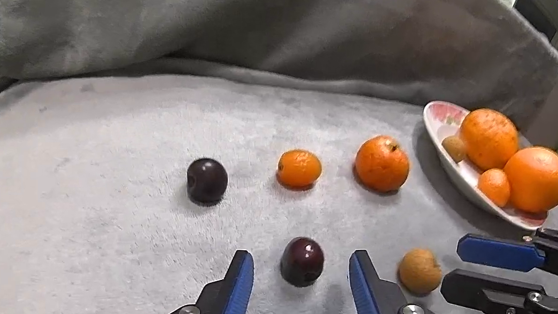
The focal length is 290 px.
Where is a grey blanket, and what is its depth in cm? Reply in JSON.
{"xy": [74, 247], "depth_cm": 11.2}
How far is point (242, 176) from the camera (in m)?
0.181
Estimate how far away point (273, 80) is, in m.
0.277
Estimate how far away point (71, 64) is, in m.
0.185
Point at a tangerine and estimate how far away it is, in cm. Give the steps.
Position in the image: (381, 163)
Endpoints: (372, 191), (392, 137)
Apparent size = sqrt((392 - 372)^2 + (191 - 137)^2) = 58 px
True size ≈ 4.2 cm
Distance = focal length * true size / apparent size = 290 * 4.2 / 58 = 21.0 cm
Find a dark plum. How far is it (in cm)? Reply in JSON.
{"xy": [301, 261], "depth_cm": 13.3}
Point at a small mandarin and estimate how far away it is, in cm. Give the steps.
Position in the image: (299, 169)
Endpoints: (277, 167), (321, 173)
Apparent size = sqrt((321 - 277)^2 + (173 - 167)^2) = 44 px
True size ≈ 2.9 cm
Distance = focal length * true size / apparent size = 290 * 2.9 / 44 = 19.1 cm
